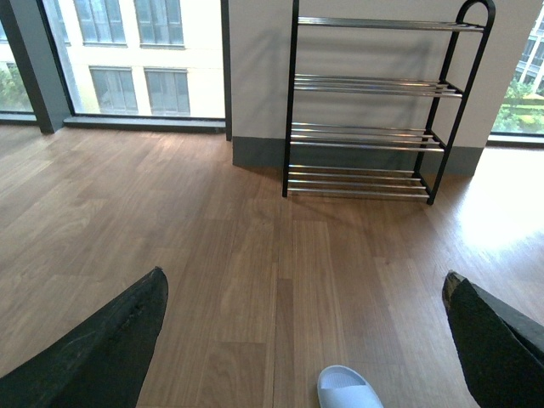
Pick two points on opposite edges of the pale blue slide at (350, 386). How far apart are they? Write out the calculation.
Physical span ≈ 8.9 cm
Edge pixels: (317, 386), (371, 386)
Apparent span = 371 - 317 = 54 px
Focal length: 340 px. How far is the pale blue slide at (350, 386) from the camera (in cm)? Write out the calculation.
Depth = focal length · physical span / apparent span = 340 · 8.9 / 54 = 56.0 cm
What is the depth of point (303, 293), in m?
0.76
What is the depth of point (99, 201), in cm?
108.7
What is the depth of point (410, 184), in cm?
121.5
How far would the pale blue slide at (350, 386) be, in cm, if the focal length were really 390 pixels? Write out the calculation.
Depth = focal length · physical span / apparent span = 390 · 8.9 / 54 = 64.3 cm
